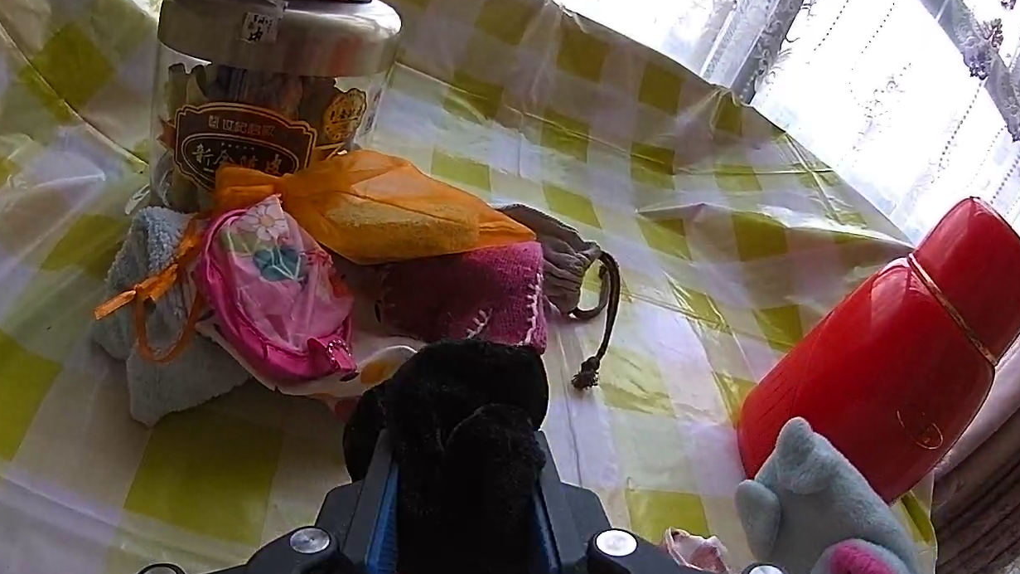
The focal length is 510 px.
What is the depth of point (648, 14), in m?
0.55
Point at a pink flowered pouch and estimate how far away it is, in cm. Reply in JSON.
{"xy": [273, 301], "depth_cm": 17.0}
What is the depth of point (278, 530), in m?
0.17
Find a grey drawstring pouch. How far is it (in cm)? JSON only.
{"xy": [568, 268], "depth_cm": 32.0}
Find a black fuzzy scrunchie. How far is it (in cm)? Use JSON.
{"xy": [460, 434], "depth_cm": 9.8}
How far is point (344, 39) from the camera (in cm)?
21.0
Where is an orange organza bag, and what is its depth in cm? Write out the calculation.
Location: (385, 210)
Edges: (373, 150), (373, 264)
Apparent size = 264 - 150 = 114 px
Real size ≈ 5.3 cm
Depth = focal length · real size / apparent size = 510 · 5.3 / 114 = 23.7 cm
